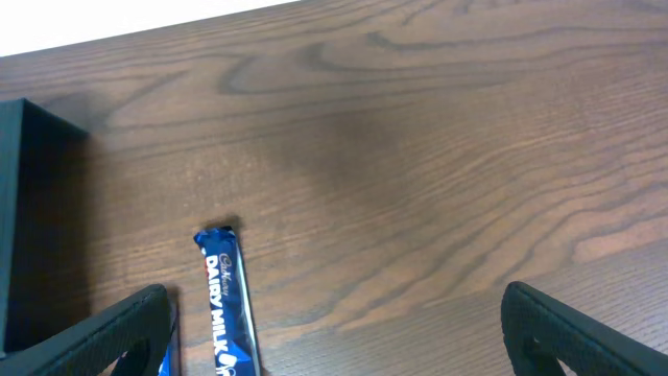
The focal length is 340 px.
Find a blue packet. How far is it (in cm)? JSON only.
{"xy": [235, 344], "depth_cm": 25.8}
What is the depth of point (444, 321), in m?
0.289
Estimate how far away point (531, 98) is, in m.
0.358
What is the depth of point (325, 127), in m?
0.342
